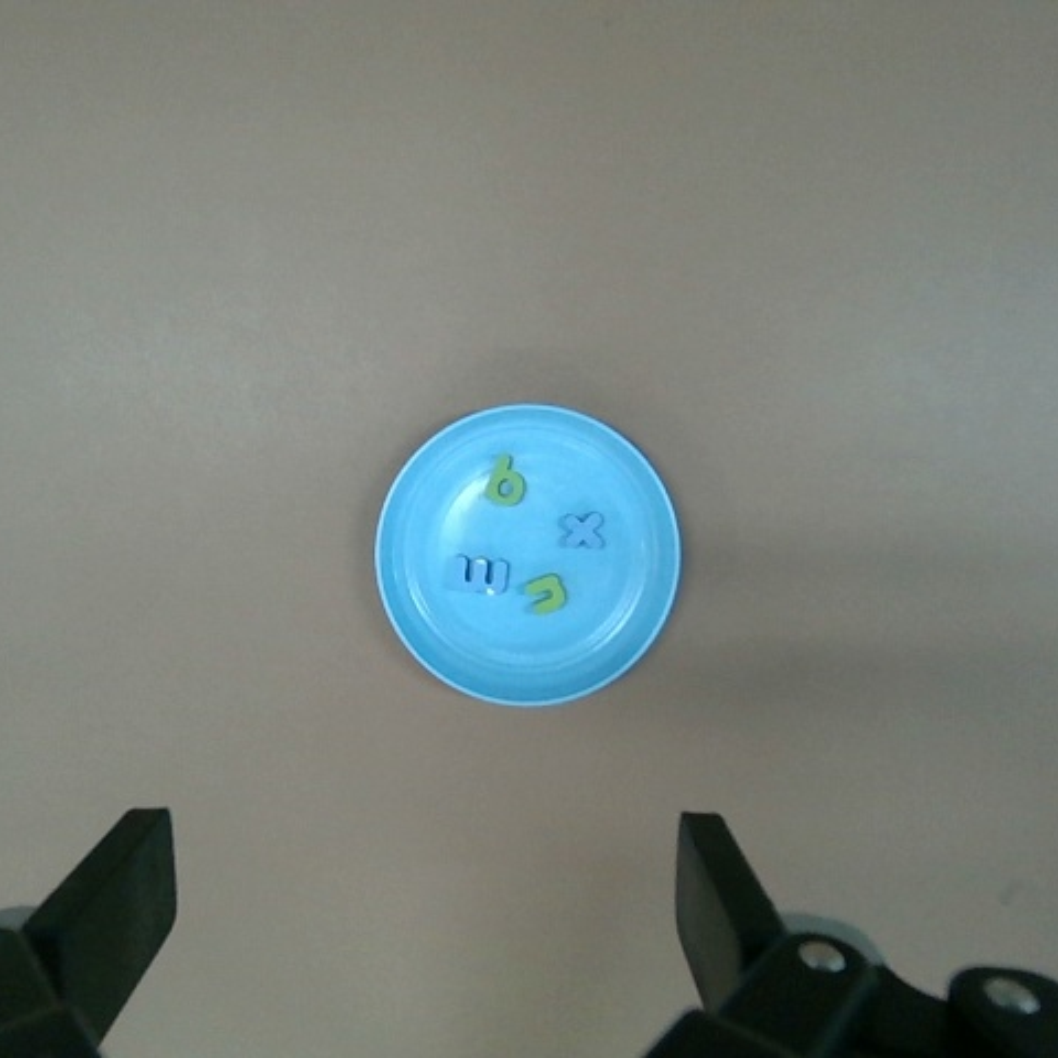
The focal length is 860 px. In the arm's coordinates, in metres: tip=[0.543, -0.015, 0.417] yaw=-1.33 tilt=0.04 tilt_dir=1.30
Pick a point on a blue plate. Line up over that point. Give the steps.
Blue plate: pixel (527, 549)
Where the gripper would land: (485, 587)
Offset right in the image ≈ 0.029 m
Offset up in the image ≈ 0.025 m
Image right, in the arm's axes = (cos(yaw), sin(yaw)) = (cos(-1.33), sin(-1.33)) = (0.238, -0.971)
Image up, in the arm's axes = (-sin(yaw), cos(yaw)) = (0.971, 0.238)
Move = offset right × image right + offset up × image up = 0.029 × (0.238, -0.971) + 0.025 × (0.971, 0.238) = (0.031, -0.022) m
Goal = tip + move = (0.543, -0.015) + (0.031, -0.022) = (0.574, -0.037) m
Distance to move = √(0.031² + (-0.022)²) = 0.038 m
Lined up to begin with (within 0.02 m)? 0.038 ≥ 0.02, so no
